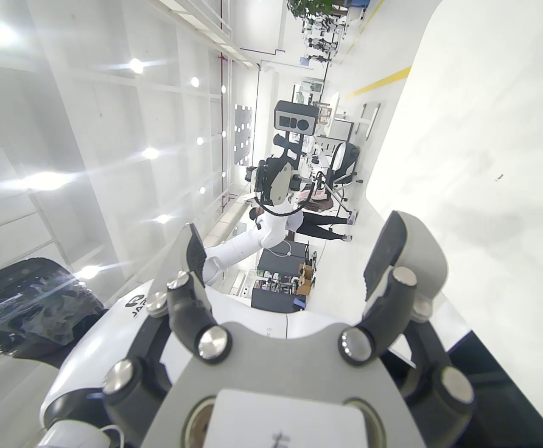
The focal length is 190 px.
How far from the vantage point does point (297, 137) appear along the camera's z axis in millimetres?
361

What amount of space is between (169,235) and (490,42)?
6.55 metres

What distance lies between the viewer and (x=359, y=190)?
2.79m

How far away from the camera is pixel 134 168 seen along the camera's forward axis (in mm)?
4453

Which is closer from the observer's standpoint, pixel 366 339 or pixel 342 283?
pixel 366 339

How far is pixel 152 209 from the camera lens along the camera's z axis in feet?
16.31

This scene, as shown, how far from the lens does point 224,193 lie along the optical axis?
305.22 inches

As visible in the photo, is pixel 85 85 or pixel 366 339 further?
pixel 85 85

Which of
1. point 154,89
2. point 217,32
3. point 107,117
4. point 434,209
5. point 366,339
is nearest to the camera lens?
point 366,339

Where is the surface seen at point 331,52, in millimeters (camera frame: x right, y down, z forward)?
(1320, -4786, 5770)

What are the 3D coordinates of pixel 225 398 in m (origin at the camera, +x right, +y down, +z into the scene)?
(-0.015, 0.046, 0.046)

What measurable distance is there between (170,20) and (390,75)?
227.37 inches

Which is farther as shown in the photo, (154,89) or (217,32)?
(217,32)

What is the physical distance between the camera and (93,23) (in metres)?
3.43

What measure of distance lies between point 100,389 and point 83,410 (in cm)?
5.4

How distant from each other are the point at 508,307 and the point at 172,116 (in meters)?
6.57

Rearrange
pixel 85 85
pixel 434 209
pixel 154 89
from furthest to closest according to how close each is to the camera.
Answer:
pixel 154 89 > pixel 85 85 > pixel 434 209

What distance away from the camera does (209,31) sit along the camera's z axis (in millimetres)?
5301

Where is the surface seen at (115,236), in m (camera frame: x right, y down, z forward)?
(-3.856, 0.614, 4.233)

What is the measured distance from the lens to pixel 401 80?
6.639 feet

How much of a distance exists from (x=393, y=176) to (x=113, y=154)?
5.42 metres

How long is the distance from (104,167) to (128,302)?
5.03 m

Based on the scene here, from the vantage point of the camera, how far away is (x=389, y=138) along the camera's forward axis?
65.6cm
